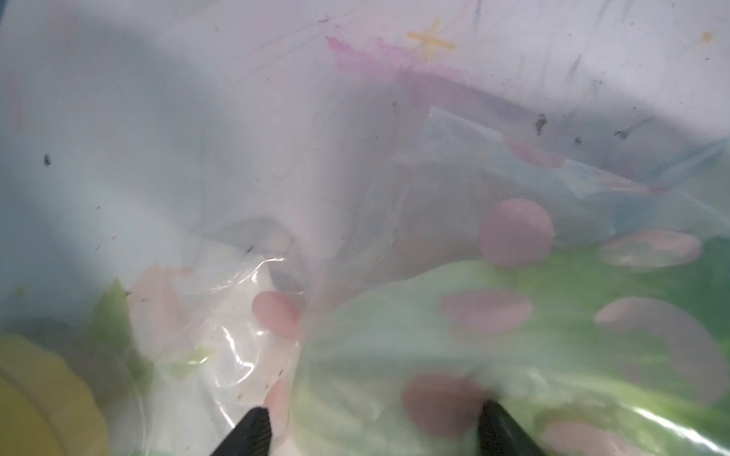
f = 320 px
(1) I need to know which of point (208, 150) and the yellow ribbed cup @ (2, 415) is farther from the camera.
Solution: point (208, 150)
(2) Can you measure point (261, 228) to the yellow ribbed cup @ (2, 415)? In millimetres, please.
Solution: around 101 mm
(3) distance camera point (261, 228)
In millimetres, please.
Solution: around 155 mm
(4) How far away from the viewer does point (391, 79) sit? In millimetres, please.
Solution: around 150 mm
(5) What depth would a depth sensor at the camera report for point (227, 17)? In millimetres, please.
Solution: around 147 mm
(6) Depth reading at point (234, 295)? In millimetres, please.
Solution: around 157 mm
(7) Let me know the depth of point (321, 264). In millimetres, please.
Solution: around 157 mm
